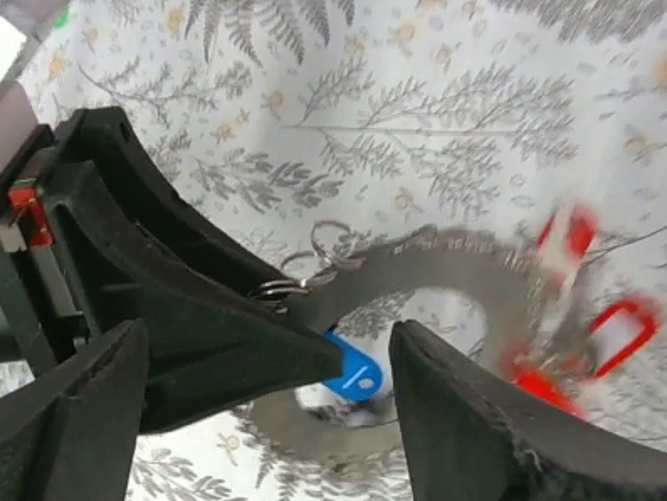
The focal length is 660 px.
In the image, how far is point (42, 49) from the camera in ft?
1.66

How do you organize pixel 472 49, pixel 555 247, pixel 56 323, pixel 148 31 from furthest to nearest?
pixel 148 31 → pixel 472 49 → pixel 555 247 → pixel 56 323

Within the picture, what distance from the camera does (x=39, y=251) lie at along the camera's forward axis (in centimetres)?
19.2

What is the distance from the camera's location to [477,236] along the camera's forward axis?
0.35 meters

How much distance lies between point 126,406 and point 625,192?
27.7 centimetres

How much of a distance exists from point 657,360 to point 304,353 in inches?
7.05

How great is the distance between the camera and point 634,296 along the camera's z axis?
323 mm

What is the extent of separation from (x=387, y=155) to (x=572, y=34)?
0.367 ft

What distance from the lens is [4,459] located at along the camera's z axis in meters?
0.07

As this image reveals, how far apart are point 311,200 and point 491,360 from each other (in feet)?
0.45

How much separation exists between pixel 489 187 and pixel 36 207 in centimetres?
24.0

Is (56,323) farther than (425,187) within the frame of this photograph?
No

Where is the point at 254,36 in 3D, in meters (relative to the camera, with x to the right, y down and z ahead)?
(-0.052, -0.139, 0.424)

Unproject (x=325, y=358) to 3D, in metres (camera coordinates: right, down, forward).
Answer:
(-0.003, 0.039, 0.240)

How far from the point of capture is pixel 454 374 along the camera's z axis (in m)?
0.11

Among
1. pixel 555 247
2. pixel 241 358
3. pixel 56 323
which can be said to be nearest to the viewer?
pixel 56 323

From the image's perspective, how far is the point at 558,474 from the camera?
67 mm

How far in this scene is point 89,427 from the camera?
101 mm

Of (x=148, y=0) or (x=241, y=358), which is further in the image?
(x=148, y=0)

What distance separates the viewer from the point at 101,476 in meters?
0.11

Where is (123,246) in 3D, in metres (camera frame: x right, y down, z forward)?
(-0.064, -0.001, 0.196)

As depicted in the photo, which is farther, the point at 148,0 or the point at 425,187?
the point at 148,0

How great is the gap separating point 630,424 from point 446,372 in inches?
9.74
